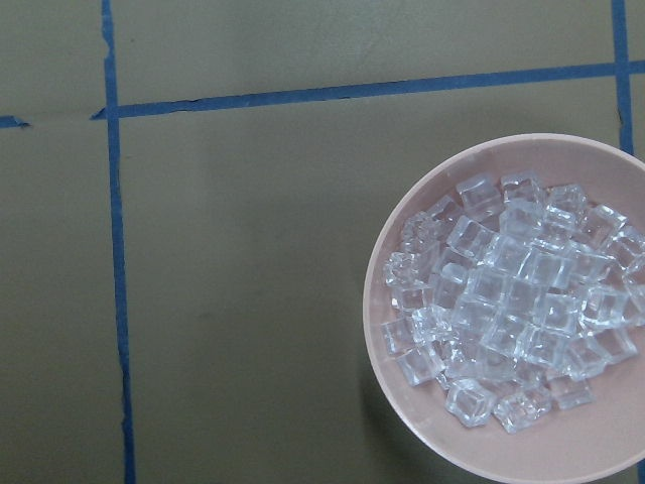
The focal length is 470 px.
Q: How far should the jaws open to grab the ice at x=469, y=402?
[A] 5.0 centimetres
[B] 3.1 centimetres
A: B
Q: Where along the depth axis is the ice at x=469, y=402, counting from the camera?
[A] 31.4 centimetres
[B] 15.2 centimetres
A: A
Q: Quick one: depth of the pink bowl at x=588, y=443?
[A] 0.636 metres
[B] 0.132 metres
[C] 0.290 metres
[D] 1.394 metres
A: C
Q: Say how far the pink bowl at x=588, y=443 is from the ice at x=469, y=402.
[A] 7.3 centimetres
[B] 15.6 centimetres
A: A
